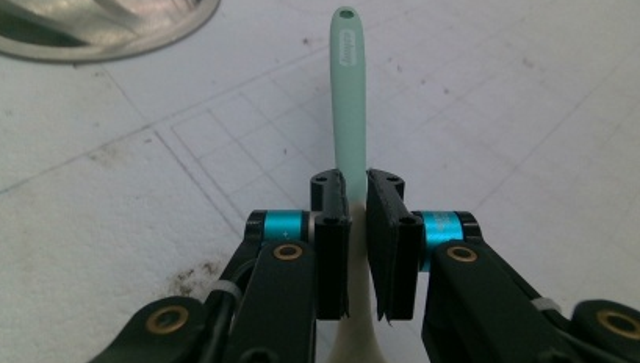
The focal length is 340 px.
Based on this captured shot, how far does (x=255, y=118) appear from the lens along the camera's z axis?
0.560ft

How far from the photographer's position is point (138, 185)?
14.2 cm

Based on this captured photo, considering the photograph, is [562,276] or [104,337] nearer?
[104,337]

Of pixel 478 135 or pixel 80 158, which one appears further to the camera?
pixel 478 135

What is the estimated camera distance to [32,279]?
0.12 m

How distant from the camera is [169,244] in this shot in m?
0.13

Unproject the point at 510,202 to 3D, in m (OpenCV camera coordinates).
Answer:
(0.089, 0.010, 0.157)

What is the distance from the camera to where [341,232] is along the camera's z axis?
0.08 metres

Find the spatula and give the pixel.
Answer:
(349, 96)

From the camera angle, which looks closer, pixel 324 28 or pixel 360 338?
pixel 360 338

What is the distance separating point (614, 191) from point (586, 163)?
0.02 meters

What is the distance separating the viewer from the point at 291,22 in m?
0.22

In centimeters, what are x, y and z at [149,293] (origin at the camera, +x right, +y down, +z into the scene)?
(-6.0, 3.9, 11.8)

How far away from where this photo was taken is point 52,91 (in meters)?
0.17

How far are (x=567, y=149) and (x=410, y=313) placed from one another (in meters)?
0.16

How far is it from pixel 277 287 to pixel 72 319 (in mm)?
94

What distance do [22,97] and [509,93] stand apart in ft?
0.86

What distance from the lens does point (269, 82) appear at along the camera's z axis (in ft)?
0.61
